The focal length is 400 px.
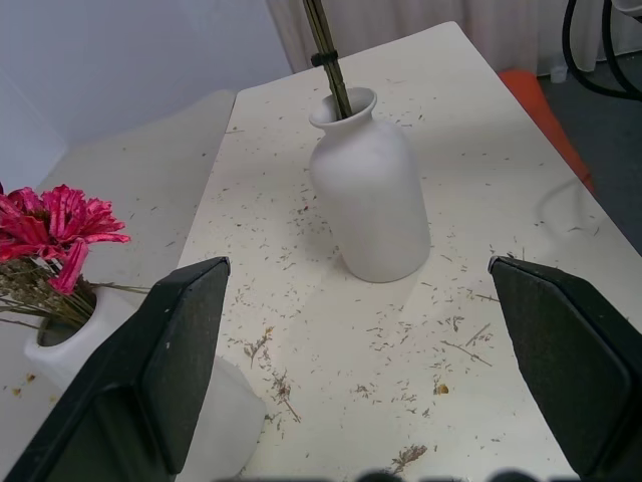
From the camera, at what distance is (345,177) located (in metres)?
0.25

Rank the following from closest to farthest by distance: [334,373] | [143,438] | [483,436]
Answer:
[143,438] → [483,436] → [334,373]

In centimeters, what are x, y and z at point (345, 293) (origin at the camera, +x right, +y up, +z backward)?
(2.1, -4.1, -32.2)

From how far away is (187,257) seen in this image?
42.6 cm

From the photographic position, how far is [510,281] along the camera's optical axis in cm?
9.3

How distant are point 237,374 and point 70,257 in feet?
0.53

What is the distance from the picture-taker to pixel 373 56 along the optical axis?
673mm

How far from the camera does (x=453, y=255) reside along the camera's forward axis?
0.31m

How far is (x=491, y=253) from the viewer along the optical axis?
0.30 meters

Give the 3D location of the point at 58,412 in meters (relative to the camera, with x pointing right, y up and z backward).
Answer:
(-0.038, -0.025, -0.057)

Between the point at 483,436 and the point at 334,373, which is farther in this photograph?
the point at 334,373

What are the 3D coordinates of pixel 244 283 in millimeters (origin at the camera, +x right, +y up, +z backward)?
(-70, -38, -370)

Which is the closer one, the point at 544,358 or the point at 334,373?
the point at 544,358

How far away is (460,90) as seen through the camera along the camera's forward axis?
0.49 metres

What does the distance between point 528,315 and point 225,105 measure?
2.376 feet

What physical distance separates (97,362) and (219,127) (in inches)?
25.57

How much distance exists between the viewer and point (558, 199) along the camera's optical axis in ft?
1.04

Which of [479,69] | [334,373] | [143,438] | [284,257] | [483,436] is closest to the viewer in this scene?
[143,438]

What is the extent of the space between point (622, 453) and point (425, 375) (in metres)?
0.20

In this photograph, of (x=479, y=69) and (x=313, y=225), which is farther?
(x=479, y=69)

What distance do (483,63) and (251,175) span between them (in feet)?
1.13

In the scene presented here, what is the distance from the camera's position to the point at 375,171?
9.76 inches

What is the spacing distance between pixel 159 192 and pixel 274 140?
178mm
